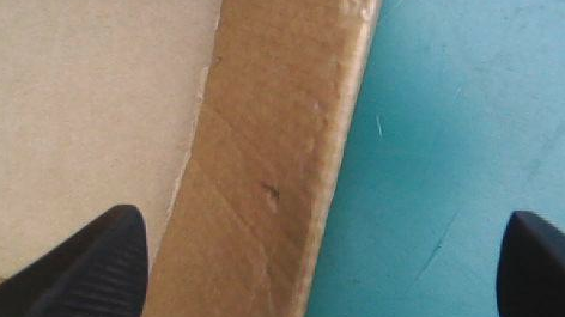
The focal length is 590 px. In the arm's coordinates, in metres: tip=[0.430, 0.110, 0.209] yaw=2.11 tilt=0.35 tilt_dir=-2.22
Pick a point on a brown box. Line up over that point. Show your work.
Brown box: at (80, 50)
Going straight down, the gripper lands at: (329, 234)
Offset right in the picture ~ -0.120 m
Offset up in the picture ~ 0.044 m
Picture right, in the arm's axes = (cos(yaw), sin(yaw)) = (cos(2.11), sin(2.11)) = (-0.513, 0.858)
Picture up, in the arm's axes = (-sin(yaw), cos(yaw)) = (-0.858, -0.513)
Move = offset right * picture right + offset up * picture up = -0.120 * (-0.513, 0.858) + 0.044 * (-0.858, -0.513) = (0.024, -0.126) m
Target = tip + move = (0.430, 0.110) + (0.024, -0.126) = (0.454, -0.016) m
Length of the move = sqrt(0.024**2 + (-0.126)**2) = 0.128 m
Already lined up (within 0.02 m)? 0.128 >= 0.02, so no
